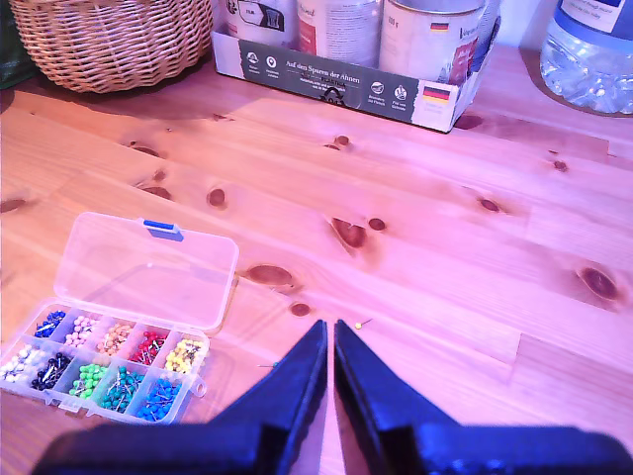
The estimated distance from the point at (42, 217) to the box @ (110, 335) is 6.9 inches.
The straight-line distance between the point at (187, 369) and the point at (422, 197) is 10.3 inches.
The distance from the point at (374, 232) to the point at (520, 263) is 4.8 inches.
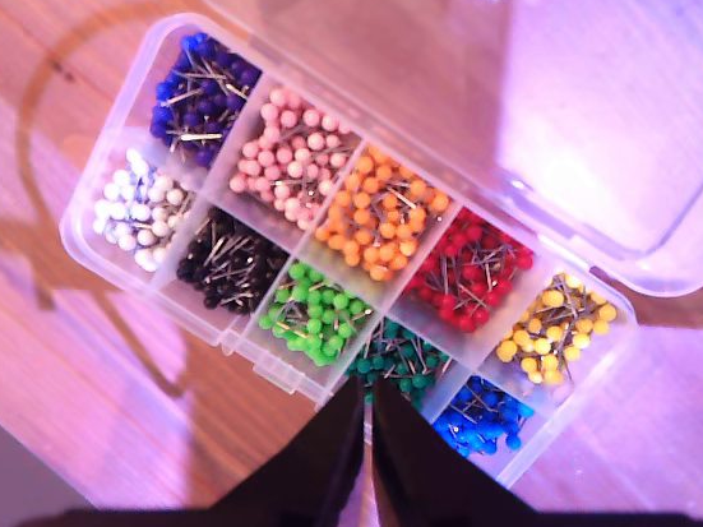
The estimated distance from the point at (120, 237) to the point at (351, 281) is 2.4 inches.
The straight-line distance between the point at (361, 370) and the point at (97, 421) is 3.5 inches.
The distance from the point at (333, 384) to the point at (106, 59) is 3.9 inches.
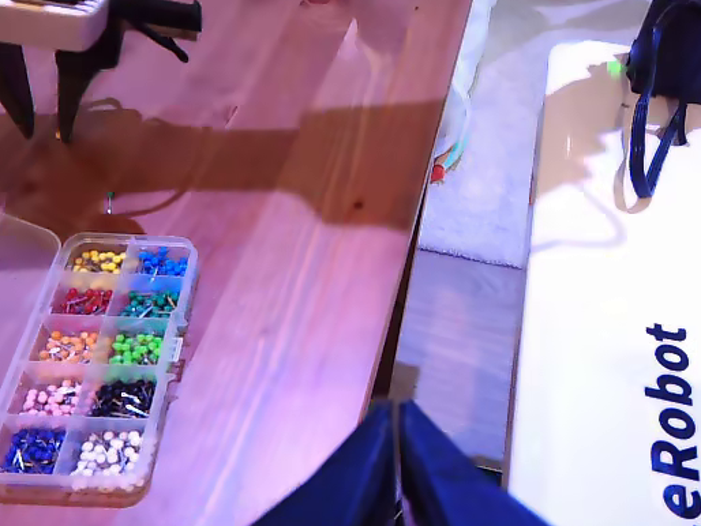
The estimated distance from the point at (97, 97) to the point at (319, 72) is 5.9 inches.
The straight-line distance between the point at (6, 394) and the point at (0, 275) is 3.2 inches.
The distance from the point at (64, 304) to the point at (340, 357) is 5.4 inches.
